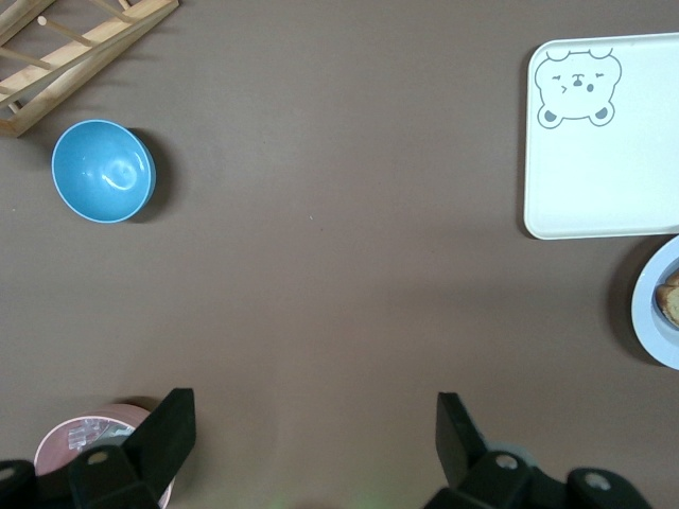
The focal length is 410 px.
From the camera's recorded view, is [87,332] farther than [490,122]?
Yes

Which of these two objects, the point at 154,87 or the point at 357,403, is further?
the point at 357,403

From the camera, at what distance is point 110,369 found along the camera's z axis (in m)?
0.652

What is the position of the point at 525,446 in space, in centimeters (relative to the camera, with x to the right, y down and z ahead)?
(29.4, 30.2, 65.6)

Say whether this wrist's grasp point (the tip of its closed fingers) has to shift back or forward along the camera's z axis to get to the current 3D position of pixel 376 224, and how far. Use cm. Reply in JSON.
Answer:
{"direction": "forward", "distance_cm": 43.6}

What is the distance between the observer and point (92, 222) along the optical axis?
2.004 ft

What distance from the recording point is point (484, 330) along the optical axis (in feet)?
2.047

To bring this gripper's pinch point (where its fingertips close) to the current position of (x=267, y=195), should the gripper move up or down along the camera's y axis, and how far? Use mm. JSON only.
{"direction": "up", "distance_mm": 154}

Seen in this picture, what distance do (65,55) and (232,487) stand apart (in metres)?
0.685

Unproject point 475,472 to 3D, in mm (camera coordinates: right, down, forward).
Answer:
(34, 55, 105)

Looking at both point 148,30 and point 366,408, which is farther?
point 366,408

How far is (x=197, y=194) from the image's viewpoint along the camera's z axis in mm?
599

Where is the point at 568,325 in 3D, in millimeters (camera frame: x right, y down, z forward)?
(341, 100, 619)

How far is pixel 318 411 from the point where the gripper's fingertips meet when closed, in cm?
52.4

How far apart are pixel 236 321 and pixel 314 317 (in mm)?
121

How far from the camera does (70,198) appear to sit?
560mm

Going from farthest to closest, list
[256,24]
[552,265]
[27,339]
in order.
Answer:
[27,339], [552,265], [256,24]

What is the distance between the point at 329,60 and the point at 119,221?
361mm

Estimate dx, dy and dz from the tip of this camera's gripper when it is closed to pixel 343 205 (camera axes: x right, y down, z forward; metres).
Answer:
(0.011, -0.140, 0.432)

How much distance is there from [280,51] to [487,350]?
0.529 meters

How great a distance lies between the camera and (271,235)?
607 mm

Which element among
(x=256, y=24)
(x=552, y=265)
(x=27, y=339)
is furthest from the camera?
(x=27, y=339)

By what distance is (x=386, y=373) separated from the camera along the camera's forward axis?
2.101ft

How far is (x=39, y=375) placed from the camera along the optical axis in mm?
657

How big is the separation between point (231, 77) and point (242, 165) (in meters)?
0.121

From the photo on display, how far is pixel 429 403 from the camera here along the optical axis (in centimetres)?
64.7

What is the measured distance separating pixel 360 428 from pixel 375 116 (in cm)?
48.0
